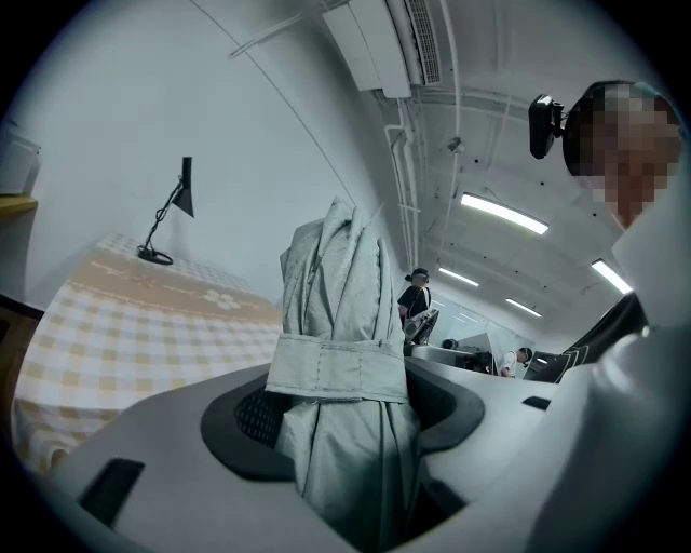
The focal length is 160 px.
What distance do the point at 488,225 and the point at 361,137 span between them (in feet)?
10.283

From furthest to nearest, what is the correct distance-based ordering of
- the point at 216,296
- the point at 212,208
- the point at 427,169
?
the point at 427,169 → the point at 212,208 → the point at 216,296

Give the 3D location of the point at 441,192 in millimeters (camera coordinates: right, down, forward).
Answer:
(2022, -1784, 2909)

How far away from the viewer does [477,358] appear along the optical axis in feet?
0.557

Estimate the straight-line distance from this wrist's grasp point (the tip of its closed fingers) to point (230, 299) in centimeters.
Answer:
85.1

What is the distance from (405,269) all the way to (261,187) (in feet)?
16.451

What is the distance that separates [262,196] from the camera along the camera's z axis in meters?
1.151

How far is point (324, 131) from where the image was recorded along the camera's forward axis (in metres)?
1.281

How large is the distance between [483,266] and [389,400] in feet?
17.728

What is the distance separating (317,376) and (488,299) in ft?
20.468

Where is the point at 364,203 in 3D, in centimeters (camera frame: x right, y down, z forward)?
(29.3, -110.4, 229.6)

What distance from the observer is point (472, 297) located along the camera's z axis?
14.602ft

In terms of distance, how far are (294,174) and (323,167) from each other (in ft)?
1.240

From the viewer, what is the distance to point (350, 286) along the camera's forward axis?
9.9 cm

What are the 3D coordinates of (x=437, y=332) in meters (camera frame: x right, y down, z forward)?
(2.942, 1.728, 4.611)

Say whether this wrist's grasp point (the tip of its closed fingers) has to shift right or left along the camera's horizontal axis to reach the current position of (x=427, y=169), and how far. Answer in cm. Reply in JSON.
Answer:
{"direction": "right", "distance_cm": 123.1}

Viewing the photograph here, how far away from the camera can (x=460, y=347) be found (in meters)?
0.217

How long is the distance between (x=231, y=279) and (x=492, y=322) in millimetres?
6358

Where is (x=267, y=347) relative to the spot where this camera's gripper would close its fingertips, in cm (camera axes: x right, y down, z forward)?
(-29.3, 20.4, 43.2)

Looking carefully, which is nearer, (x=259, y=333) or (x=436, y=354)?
(x=436, y=354)

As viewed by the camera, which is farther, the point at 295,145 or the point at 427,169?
the point at 427,169

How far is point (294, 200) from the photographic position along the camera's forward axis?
4.610ft

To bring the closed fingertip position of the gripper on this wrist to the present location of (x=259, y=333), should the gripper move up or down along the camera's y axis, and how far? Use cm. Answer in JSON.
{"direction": "down", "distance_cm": 17.4}

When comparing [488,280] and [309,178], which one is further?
[488,280]

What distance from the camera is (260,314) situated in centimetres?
77.5

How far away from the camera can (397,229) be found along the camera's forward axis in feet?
12.215

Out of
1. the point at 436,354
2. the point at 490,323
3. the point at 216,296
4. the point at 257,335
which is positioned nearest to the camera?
the point at 436,354
